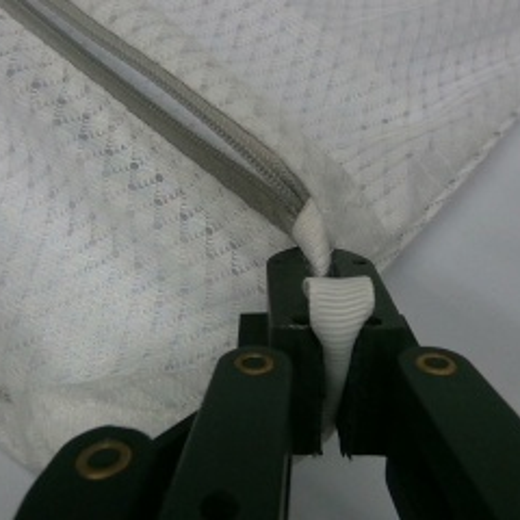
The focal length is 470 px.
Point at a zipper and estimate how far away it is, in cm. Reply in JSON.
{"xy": [159, 98], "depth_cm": 11.3}
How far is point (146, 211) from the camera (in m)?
0.100
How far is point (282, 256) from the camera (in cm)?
9.7
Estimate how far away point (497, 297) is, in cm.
13.4
